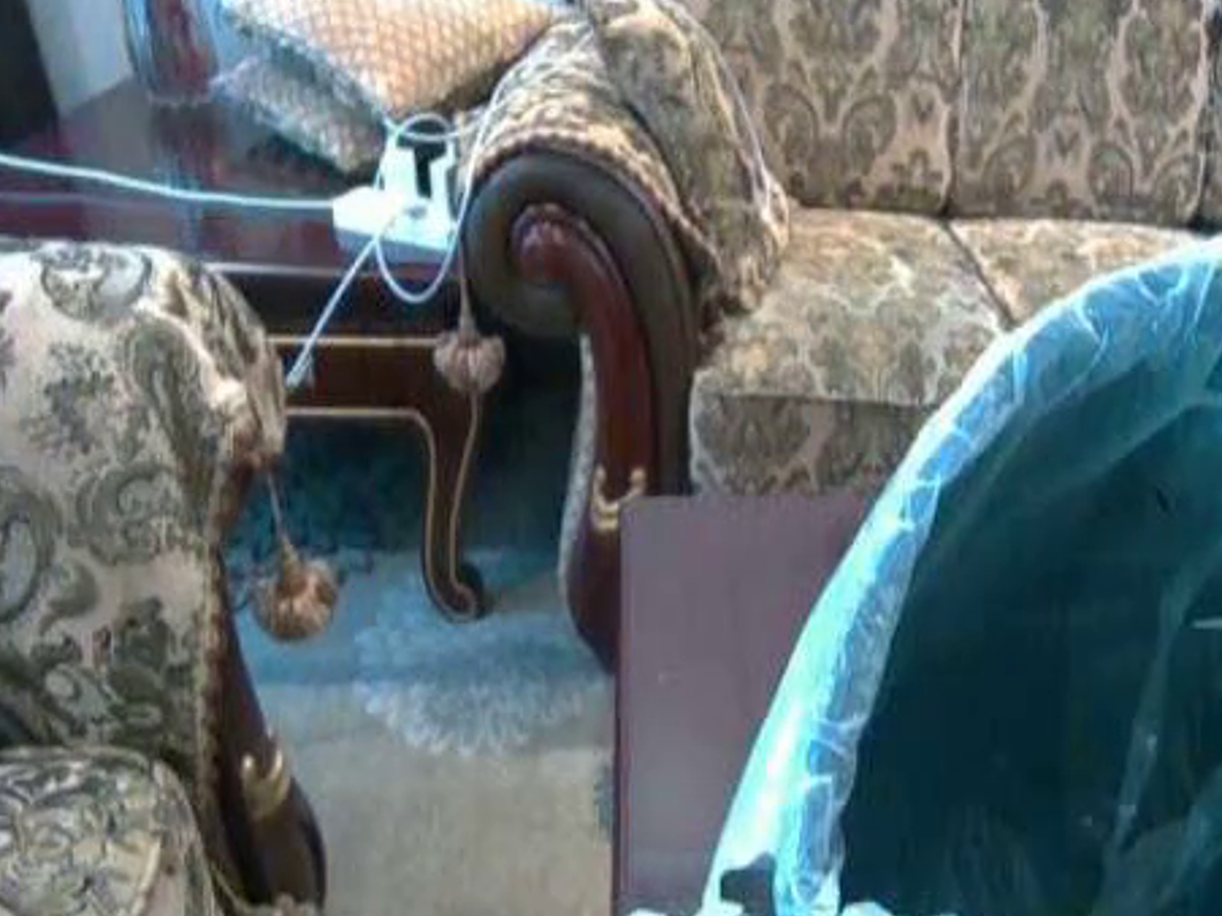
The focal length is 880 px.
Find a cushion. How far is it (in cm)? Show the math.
Location: (1087, 52)
Edge pixels: (964, 66), (1207, 84)
Span in pixels = √((1207 - 964)² + (84 - 66)²) = 244 px
Physical span ≈ 49.1 cm
Distance from the camera = focal length · physical span / span in pixels = 880 · 49.1 / 244 = 177.1 cm
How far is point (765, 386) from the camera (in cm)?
125.8
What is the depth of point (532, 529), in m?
1.542
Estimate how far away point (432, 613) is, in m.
1.538
